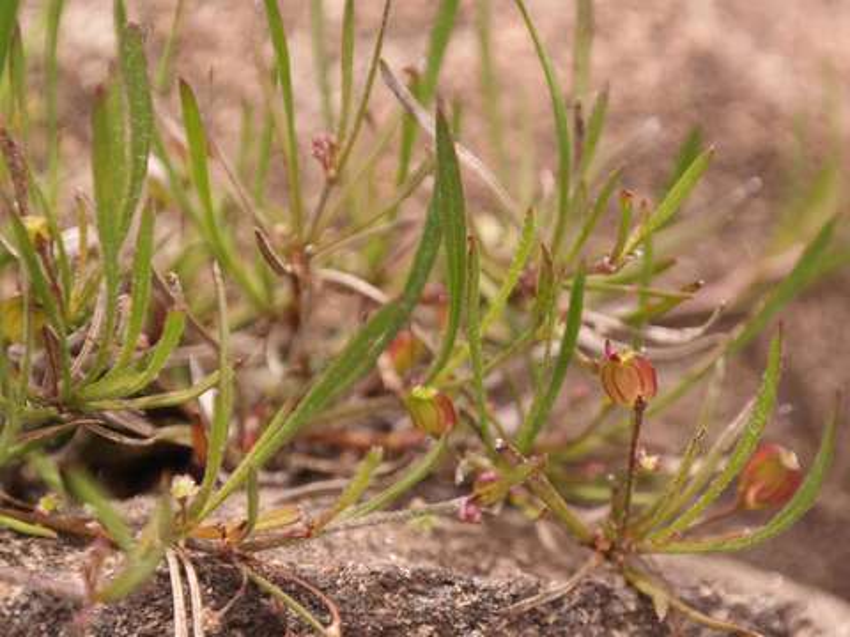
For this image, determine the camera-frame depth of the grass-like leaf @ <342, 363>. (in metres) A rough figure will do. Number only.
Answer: 0.13
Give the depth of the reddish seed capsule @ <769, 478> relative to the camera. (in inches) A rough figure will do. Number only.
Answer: 6
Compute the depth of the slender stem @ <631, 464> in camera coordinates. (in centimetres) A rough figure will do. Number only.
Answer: 14
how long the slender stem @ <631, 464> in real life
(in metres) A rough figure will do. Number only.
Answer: 0.01
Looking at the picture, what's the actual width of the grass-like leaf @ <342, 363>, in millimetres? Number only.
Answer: 2
